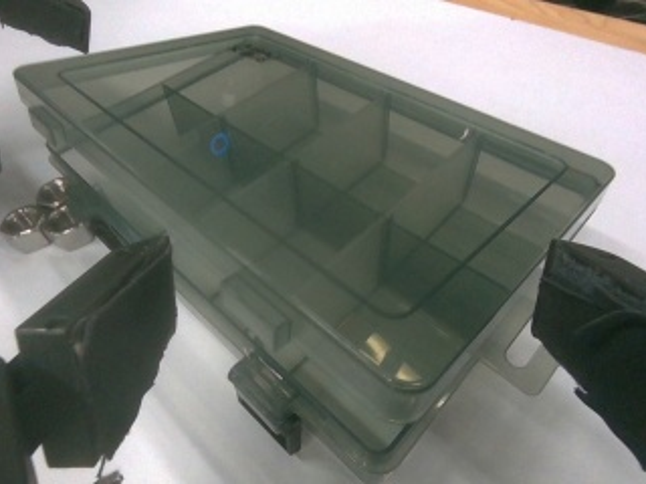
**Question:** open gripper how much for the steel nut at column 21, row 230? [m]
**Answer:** 0.017 m

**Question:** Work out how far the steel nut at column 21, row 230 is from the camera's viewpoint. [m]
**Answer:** 0.206 m

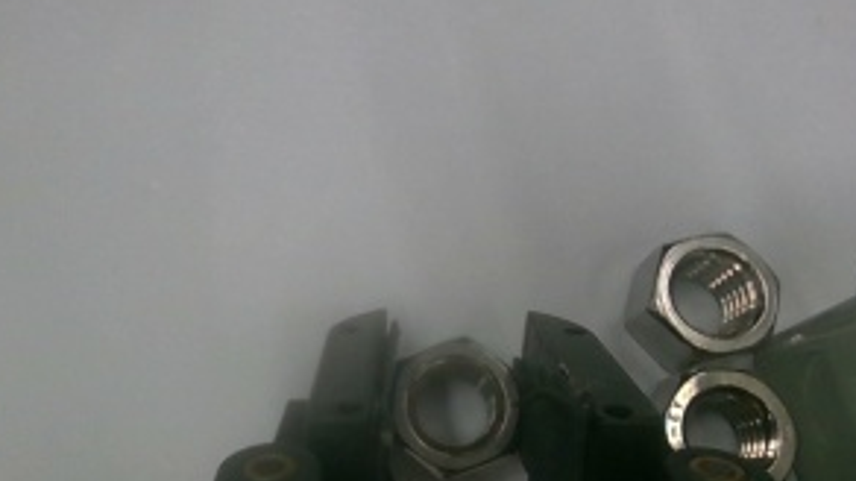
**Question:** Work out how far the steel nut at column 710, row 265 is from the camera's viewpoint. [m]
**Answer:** 0.110 m

